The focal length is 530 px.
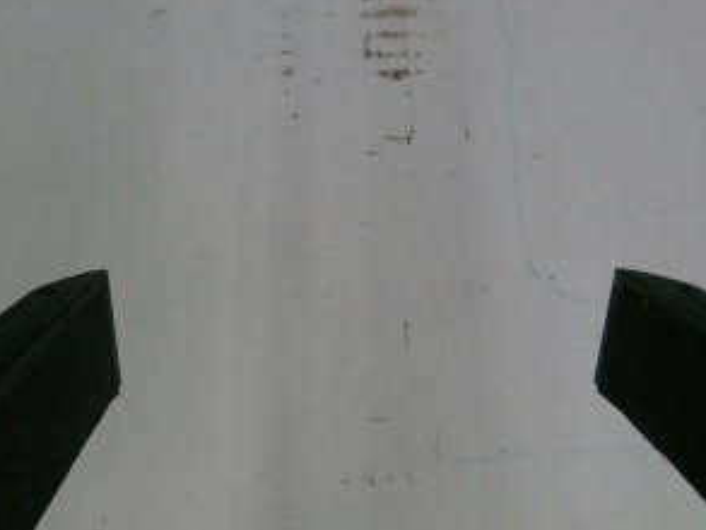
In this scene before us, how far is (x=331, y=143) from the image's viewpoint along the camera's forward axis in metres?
0.256

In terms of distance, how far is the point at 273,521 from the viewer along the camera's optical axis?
0.751 ft

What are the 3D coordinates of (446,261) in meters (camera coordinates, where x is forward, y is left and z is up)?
(0.261, -0.045, 0.002)

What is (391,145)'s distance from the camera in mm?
262

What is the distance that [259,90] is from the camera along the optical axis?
251 mm

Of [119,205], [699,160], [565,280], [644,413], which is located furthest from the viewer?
[699,160]

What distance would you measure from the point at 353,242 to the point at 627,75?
7.16 inches

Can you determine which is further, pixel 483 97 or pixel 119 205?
pixel 483 97

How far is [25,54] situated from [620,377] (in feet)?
0.876

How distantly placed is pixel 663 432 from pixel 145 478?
204mm

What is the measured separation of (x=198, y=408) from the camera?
0.228 metres

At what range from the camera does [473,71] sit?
27.7cm

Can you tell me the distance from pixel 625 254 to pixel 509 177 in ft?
0.240

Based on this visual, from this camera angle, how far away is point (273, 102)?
0.827 ft

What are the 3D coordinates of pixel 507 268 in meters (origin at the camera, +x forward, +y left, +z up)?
(0.268, -0.076, -0.002)

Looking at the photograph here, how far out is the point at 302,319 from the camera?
0.796 ft

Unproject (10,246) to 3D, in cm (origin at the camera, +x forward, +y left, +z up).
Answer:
(21.9, 15.1, 0.8)

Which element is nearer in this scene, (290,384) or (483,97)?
(290,384)

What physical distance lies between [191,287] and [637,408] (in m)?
0.187

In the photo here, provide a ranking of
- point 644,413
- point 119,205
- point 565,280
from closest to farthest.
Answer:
point 644,413 < point 119,205 < point 565,280

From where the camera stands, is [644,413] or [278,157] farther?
[278,157]

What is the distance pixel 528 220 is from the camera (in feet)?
0.897

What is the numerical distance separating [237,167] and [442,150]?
0.337 ft
